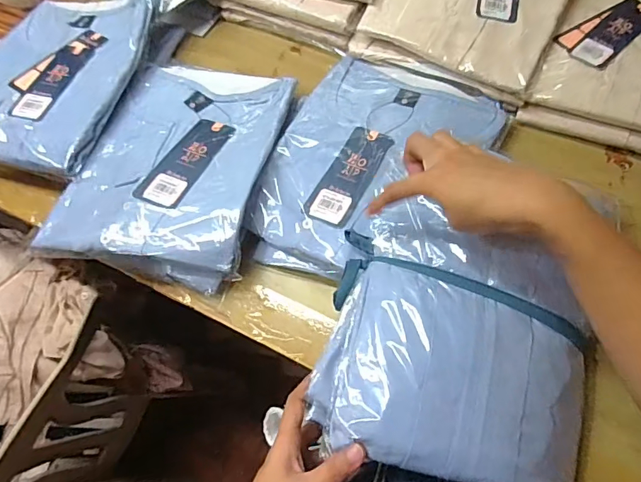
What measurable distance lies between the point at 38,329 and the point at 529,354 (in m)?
0.702

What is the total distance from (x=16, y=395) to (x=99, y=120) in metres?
0.441

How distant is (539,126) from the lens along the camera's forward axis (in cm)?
48.8

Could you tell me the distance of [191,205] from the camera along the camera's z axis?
0.460 meters

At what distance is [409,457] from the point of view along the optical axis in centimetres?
30.9

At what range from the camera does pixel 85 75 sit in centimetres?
56.1

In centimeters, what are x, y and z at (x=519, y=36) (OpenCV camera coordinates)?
(22.4, -22.9, 47.2)

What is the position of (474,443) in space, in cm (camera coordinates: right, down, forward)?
(10.9, 14.1, 31.2)

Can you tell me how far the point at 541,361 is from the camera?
33.5 centimetres

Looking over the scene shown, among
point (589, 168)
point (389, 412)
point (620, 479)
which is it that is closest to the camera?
point (389, 412)

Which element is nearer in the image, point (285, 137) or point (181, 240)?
point (181, 240)

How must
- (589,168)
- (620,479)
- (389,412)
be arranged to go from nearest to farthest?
(389,412) → (620,479) → (589,168)

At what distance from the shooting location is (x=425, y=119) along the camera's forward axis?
0.477m

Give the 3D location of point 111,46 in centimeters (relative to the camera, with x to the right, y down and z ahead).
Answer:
(-25.4, -24.2, 57.8)

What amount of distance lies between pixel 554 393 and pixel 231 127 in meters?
0.411

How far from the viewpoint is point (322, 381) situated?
1.138 feet

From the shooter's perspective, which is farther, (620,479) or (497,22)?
(497,22)

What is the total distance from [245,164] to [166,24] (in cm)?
29.1

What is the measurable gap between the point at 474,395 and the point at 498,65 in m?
0.351

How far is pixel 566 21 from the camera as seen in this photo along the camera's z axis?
49.1 centimetres

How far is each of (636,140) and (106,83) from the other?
600 millimetres

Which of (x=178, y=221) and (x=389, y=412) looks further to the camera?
(x=178, y=221)

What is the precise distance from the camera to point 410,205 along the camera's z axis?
0.385 meters
